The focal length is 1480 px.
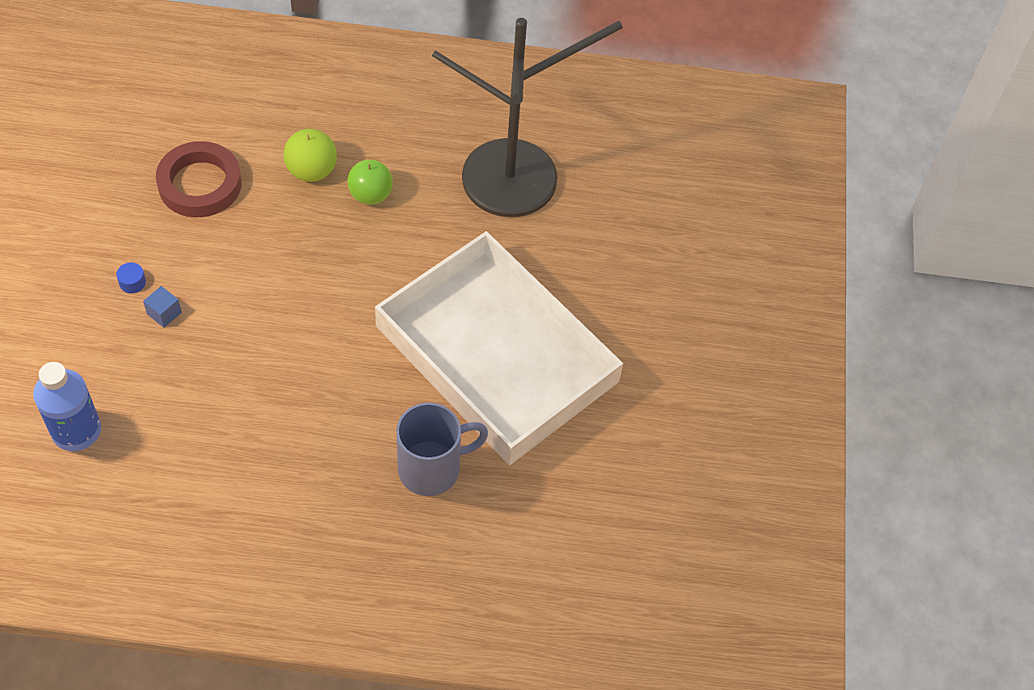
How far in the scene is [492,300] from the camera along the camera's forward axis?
195.8 centimetres

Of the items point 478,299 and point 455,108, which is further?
point 455,108

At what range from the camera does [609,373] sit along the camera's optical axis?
6.096 feet

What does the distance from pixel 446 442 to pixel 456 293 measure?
229 mm

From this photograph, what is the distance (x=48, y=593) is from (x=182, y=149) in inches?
25.47

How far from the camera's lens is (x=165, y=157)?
202.8 centimetres

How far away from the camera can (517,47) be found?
6.011ft

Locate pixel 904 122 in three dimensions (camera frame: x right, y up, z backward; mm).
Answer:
(855, 491, -3274)

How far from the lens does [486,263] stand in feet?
6.525

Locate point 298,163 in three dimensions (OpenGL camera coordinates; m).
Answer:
(-0.295, 0.245, -2.001)

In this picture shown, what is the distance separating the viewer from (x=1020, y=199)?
2.824 meters

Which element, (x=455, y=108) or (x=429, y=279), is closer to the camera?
(x=429, y=279)

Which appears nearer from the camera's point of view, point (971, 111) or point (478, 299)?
point (478, 299)

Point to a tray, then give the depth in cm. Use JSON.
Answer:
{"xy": [498, 346], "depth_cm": 192.2}

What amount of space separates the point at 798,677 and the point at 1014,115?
4.377ft

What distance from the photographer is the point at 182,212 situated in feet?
6.565

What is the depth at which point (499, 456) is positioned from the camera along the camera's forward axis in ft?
6.042

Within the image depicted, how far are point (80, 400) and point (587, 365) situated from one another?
0.629 metres
